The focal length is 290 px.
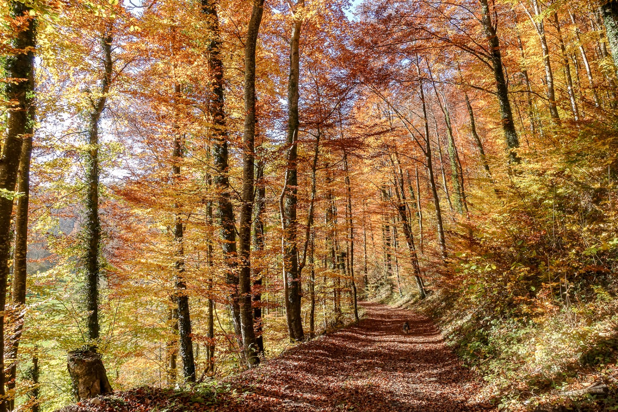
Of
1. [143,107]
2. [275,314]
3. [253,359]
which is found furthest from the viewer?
[275,314]

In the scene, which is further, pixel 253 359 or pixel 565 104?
pixel 253 359

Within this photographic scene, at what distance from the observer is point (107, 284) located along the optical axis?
12273 millimetres

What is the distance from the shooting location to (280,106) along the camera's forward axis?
37.3 ft

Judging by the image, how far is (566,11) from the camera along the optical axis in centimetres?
1007

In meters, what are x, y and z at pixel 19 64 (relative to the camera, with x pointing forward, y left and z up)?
(6.34, 6.29, 3.07)

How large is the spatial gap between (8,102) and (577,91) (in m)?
16.4

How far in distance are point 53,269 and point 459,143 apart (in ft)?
105

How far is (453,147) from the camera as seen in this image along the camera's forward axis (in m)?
18.2

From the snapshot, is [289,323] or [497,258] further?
[289,323]

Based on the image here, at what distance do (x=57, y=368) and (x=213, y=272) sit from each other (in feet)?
31.6

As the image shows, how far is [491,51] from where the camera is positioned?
9.79 meters

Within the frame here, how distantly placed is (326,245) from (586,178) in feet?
36.7

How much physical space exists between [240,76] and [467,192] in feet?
43.6

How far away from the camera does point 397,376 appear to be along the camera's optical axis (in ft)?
23.1

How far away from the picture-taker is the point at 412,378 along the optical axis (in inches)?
273

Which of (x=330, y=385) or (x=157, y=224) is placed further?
(x=157, y=224)

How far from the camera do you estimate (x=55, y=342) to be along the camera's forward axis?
12.0 metres

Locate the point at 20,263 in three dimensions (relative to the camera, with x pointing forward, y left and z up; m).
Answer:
(7.96, 7.88, -1.57)

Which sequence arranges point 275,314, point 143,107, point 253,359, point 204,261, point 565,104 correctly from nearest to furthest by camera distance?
point 565,104
point 253,359
point 204,261
point 143,107
point 275,314

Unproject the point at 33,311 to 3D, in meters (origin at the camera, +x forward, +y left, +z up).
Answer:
(6.61, 6.22, -2.39)

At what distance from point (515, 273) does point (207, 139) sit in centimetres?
876

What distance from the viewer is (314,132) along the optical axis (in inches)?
507
